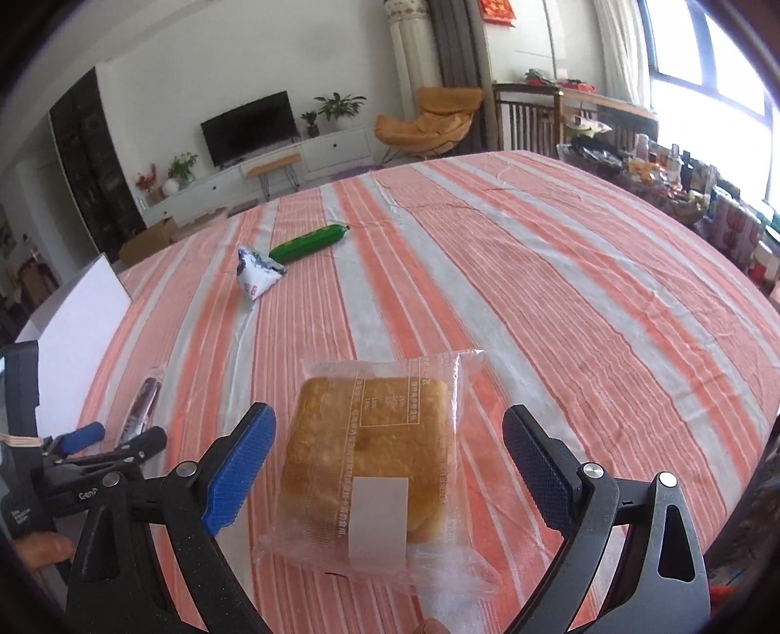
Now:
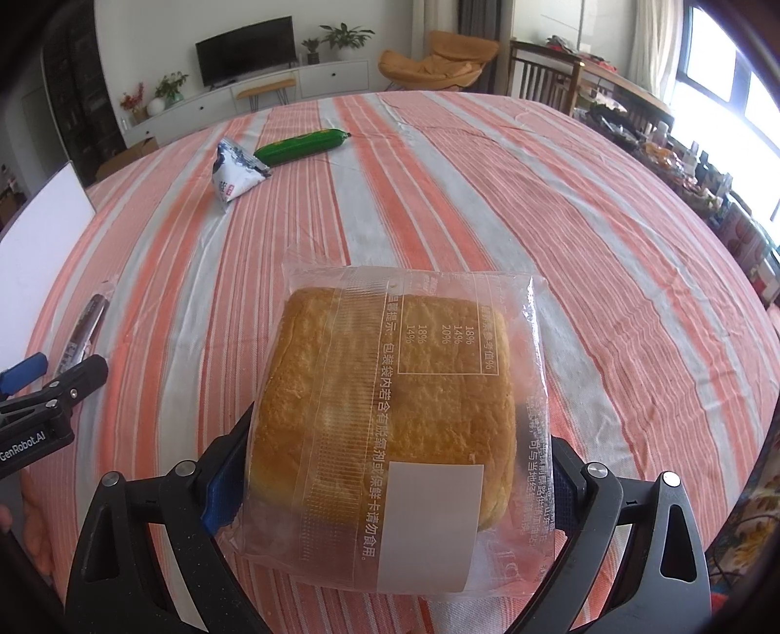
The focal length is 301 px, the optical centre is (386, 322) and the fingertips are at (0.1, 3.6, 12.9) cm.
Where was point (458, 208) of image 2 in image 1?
[440, 287]
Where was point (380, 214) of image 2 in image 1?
[376, 303]
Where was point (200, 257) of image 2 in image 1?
[236, 348]
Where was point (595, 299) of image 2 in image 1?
[562, 346]
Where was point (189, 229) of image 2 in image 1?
[223, 323]
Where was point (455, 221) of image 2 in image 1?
[437, 300]
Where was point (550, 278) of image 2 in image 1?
[518, 337]
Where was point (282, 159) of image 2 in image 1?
[294, 256]
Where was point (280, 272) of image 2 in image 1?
[299, 362]
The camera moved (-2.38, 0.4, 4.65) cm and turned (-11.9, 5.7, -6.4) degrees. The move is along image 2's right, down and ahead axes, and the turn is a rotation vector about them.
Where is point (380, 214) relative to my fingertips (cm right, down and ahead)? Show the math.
Match in image 1: (376, 303)
Lens distortion: small
Corrected for the turn = (376, 303) rotated by (11.9, -5.7, 6.4) degrees = (351, 235)
Shift in x = 351 − 380 = -29 px
Pixels from centre = 351 − 386 = -35 px
Depth = (focal length × move right − pixels from centre × move ahead) ÷ shift = (301 × (-2.38) − (-35) × 4.65) ÷ (-29) = (-716.38 − (-162.75)) ÷ (-29) = -553.63 ÷ (-29) = 19.1 cm
Right of the camera ≈ -0.4 cm
Down from the camera ≈ -7.2 cm
From the fingertips = (right, down, depth) − fingertips = (-0.4, -7.2, 19.1) − (0.1, 3.6, 12.9) = (-0.5, -10.8, 6.2) cm
Between the fingers? no
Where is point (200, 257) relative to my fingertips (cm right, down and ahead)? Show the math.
Match in image 1: (236, 348)
Lens distortion: too large to triangulate
Estimated depth ≈ 17.8 cm
Right of the camera ≈ -13.0 cm
Down from the camera ≈ -4.6 cm
From the fingertips = (right, down, depth) − fingertips = (-13.0, -4.6, 17.8) − (0.1, 3.6, 12.9) = (-13.1, -8.2, 4.9) cm
Between the fingers? no
